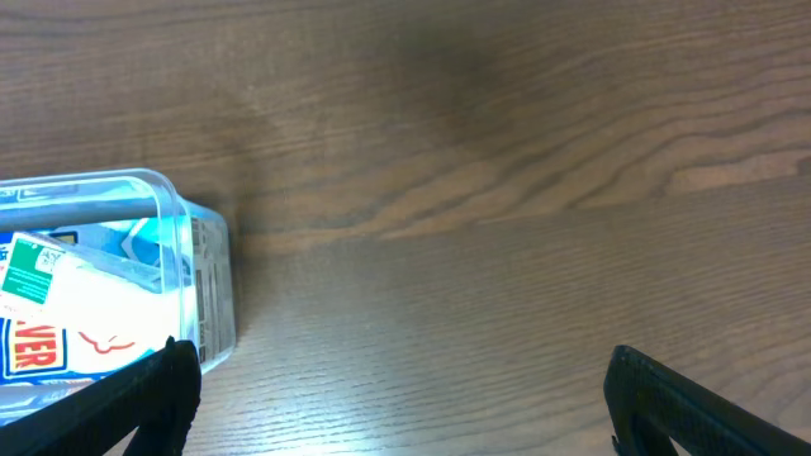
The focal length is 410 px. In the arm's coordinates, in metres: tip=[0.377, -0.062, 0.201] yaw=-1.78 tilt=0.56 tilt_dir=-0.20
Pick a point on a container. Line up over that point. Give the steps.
Container: at (114, 210)
Spot straight below the gripper: (404, 310)
Offset right in the image ~ -0.193 m
Offset up in the image ~ 0.065 m
Image right, in the arm's axes = (cos(yaw), sin(yaw)) = (cos(-1.78), sin(-1.78)) = (-0.208, -0.978)
Image up, in the arm's axes = (-sin(yaw), cos(yaw)) = (0.978, -0.208)
Move = offset right * image right + offset up * image up = -0.193 * (-0.208, -0.978) + 0.065 * (0.978, -0.208) = (0.104, 0.175) m
New position = tip + move = (0.377, -0.062) + (0.104, 0.175) = (0.481, 0.113) m
Length of the move = sqrt(0.104**2 + 0.175**2) = 0.204 m
Lined up before the move (within 0.02 m)? 0.204 >= 0.02, so no
